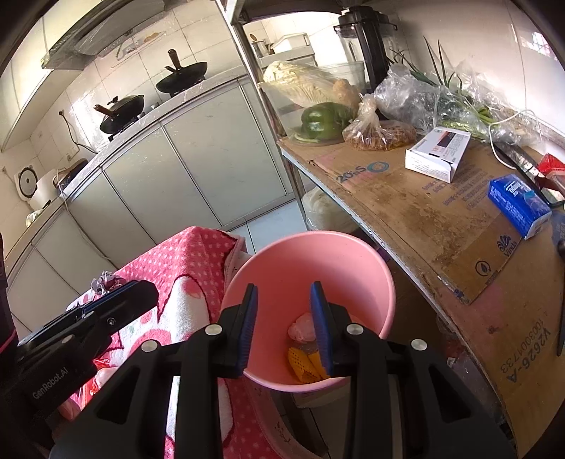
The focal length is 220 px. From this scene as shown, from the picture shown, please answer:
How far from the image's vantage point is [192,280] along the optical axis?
281 mm

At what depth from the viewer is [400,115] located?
303 millimetres

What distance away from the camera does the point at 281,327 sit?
1.277 ft

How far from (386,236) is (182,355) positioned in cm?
19.7

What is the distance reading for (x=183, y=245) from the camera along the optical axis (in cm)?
33.5

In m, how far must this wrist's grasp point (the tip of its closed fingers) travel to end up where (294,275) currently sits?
0.236

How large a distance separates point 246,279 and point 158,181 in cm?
87.2

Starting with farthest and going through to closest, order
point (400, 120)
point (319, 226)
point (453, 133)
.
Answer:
point (319, 226) > point (400, 120) > point (453, 133)

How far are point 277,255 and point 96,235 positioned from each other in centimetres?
123.2

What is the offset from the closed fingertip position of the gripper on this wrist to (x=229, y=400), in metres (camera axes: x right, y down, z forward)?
(-0.059, 0.142, 0.048)

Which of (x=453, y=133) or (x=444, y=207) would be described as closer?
(x=444, y=207)

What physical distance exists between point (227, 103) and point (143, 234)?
81.7cm

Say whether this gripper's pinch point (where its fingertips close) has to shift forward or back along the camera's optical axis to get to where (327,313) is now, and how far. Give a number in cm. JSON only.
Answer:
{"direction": "back", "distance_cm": 3.9}

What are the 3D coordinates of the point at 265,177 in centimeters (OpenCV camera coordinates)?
(-9.1, -28.7, 107.7)

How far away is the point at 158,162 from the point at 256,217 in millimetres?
612

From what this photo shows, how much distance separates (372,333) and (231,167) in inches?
40.43

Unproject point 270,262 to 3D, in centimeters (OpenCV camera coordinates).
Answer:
(-2.0, 4.5, 33.7)

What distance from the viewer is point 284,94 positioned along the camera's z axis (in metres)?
0.407

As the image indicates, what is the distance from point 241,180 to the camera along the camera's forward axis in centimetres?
105.2

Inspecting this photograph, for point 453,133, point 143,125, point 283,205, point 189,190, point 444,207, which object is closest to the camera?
point 444,207

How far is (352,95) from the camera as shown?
335mm

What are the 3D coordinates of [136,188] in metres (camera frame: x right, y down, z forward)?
(-0.729, -0.223, 0.887)

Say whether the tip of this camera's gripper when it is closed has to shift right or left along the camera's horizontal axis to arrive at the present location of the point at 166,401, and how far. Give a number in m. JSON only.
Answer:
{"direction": "left", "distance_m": 0.042}

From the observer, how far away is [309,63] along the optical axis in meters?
0.787

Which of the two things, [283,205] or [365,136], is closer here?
[365,136]

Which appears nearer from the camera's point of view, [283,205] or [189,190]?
[189,190]

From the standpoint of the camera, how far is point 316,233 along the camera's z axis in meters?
0.314
